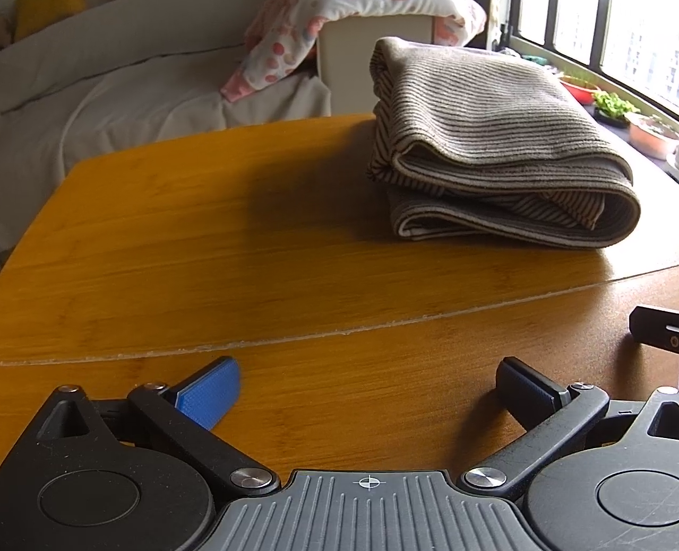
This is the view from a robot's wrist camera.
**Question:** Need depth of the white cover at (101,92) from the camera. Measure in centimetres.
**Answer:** 84

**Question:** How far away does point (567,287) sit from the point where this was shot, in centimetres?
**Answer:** 19

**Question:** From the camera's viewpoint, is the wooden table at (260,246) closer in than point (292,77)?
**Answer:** yep

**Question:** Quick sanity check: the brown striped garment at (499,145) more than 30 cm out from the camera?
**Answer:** nope

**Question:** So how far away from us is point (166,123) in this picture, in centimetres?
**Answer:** 73

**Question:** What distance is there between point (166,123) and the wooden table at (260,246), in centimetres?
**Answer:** 67

